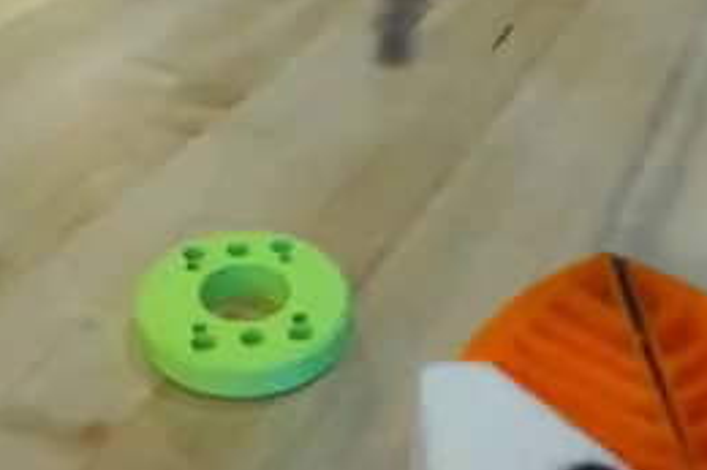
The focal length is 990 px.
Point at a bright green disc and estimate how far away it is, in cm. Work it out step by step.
Position in the image: (240, 300)
Opposite edges: (137, 315), (349, 315)
Size in pixels = 349 − 137 = 212 px
Actual size ≈ 8.7 cm
Distance from the camera = focal length × actual size ÷ size in pixels = 990 × 8.7 ÷ 212 = 40.6 cm
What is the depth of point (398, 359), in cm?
41.8
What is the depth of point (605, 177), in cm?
54.0
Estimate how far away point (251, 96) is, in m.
0.589
